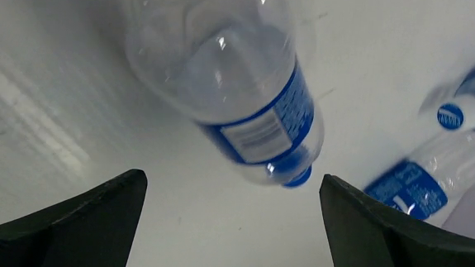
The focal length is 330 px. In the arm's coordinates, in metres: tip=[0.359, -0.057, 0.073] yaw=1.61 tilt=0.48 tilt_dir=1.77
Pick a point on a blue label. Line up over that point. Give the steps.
Blue label: pixel (263, 137)
Spot straight below the gripper: (219, 158)
Offset right in the image ~ 0.018 m
Offset up in the image ~ 0.017 m
Image right, in the arm's axes = (cos(yaw), sin(yaw)) = (cos(1.61), sin(1.61)) = (-0.039, 0.999)
Image up, in the arm's axes = (-sin(yaw), cos(yaw)) = (-0.999, -0.039)
Move = offset right * image right + offset up * image up = 0.018 * (-0.039, 0.999) + 0.017 * (-0.999, -0.039) = (-0.018, 0.017) m
Target = tip + move = (0.359, -0.057) + (-0.018, 0.017) = (0.341, -0.040) m
Length of the move = sqrt((-0.018)**2 + 0.017**2) = 0.025 m
Already lined up (within 0.02 m)? 0.025 >= 0.02, so no
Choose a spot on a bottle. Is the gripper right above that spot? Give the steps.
Bottle: pixel (210, 42)
Spot straight below the gripper: (219, 158)
Offset right in the image ~ 0.016 m, after correcting for the viewing angle (in raw pixels, the point is left of the landing spot)
Offset up in the image ~ 0.036 m
Image right, in the arm's axes = (cos(yaw), sin(yaw)) = (cos(1.61), sin(1.61)) = (-0.039, 0.999)
Image up, in the arm's axes = (-sin(yaw), cos(yaw)) = (-0.999, -0.039)
Move = offset right * image right + offset up * image up = 0.016 * (-0.039, 0.999) + 0.036 * (-0.999, -0.039) = (-0.037, 0.015) m
Target = tip + move = (0.359, -0.057) + (-0.037, 0.015) = (0.322, -0.042) m
Length of the move = sqrt((-0.037)**2 + 0.015**2) = 0.040 m
Lined up (within 0.02 m)? 0.040 >= 0.02, so no
